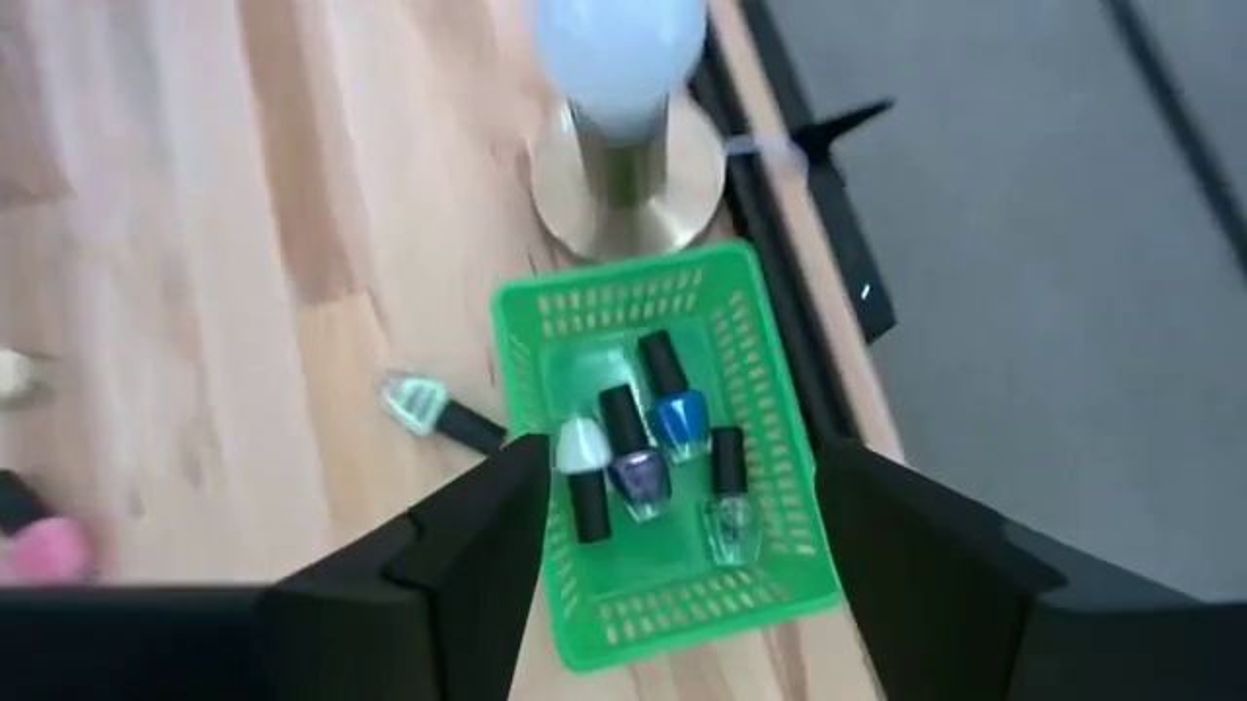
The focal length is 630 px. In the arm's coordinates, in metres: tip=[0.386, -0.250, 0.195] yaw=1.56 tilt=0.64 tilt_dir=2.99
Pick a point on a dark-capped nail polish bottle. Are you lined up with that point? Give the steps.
Dark-capped nail polish bottle: at (638, 466)
Where the gripper would land if it went straight down: (604, 503)
Error right in the image ≈ 0.015 m
Error up in the image ≈ 0.016 m
Image right, in the arm's axes = (cos(yaw), sin(yaw)) = (cos(1.56), sin(1.56)) = (0.011, 1.000)
Image up, in the arm's axes = (-sin(yaw), cos(yaw)) = (-1.000, 0.011)
Move = error right * image right + error up * image up = 0.015 * (0.011, 1.000) + 0.016 * (-1.000, 0.011) = (-0.016, 0.015) m
Goal = tip + move = (0.386, -0.250) + (-0.016, 0.015) = (0.370, -0.235) m
Distance to move = sqrt((-0.016)^2 + 0.015^2) = 0.022 m
Lined up (within 0.02 m)? 0.022 >= 0.02, so no
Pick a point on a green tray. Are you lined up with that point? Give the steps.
Green tray: at (643, 594)
Where the gripper would land if it went straight down: (604, 503)
Error right in the image ≈ 0.019 m
Error up in the image ≈ -0.040 m
Image right, in the arm's axes = (cos(yaw), sin(yaw)) = (cos(1.56), sin(1.56)) = (0.011, 1.000)
Image up, in the arm's axes = (-sin(yaw), cos(yaw)) = (-1.000, 0.011)
Move = error right * image right + error up * image up = 0.019 * (0.011, 1.000) + (-0.040) * (-1.000, 0.011) = (0.040, 0.019) m
Goal = tip + move = (0.386, -0.250) + (0.040, 0.019) = (0.426, -0.231) m
Distance to move = sqrt(0.040^2 + 0.019^2) = 0.044 m
Lined up (within 0.02 m)? 0.044 >= 0.02, so no
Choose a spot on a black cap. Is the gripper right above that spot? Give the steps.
Black cap: at (669, 382)
Where the gripper would land if it went straight down: (604, 503)
Error right in the image ≈ 0.029 m
Error up in the image ≈ 0.057 m
Image right, in the arm's axes = (cos(yaw), sin(yaw)) = (cos(1.56), sin(1.56)) = (0.011, 1.000)
Image up, in the arm's axes = (-sin(yaw), cos(yaw)) = (-1.000, 0.011)
Move = error right * image right + error up * image up = 0.029 * (0.011, 1.000) + 0.057 * (-1.000, 0.011) = (-0.057, 0.030) m
Goal = tip + move = (0.386, -0.250) + (-0.057, 0.030) = (0.329, -0.220) m
Distance to move = sqrt((-0.057)^2 + 0.030^2) = 0.064 m
Lined up (within 0.02 m)? 0.064 >= 0.02, so no
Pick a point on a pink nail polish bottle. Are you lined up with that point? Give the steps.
Pink nail polish bottle: at (49, 557)
Where the gripper would land if it went straight down: (604, 503)
Error right in the image ≈ -0.236 m
Error up in the image ≈ -0.026 m
Image right, in the arm's axes = (cos(yaw), sin(yaw)) = (cos(1.56), sin(1.56)) = (0.011, 1.000)
Image up, in the arm's axes = (-sin(yaw), cos(yaw)) = (-1.000, 0.011)
Move = error right * image right + error up * image up = -0.236 * (0.011, 1.000) + (-0.026) * (-1.000, 0.011) = (0.023, -0.236) m
Goal = tip + move = (0.386, -0.250) + (0.023, -0.236) = (0.409, -0.486) m
Distance to move = sqrt(0.023^2 + (-0.236)^2) = 0.237 m
Lined up (within 0.02 m)? 0.237 >= 0.02, so no
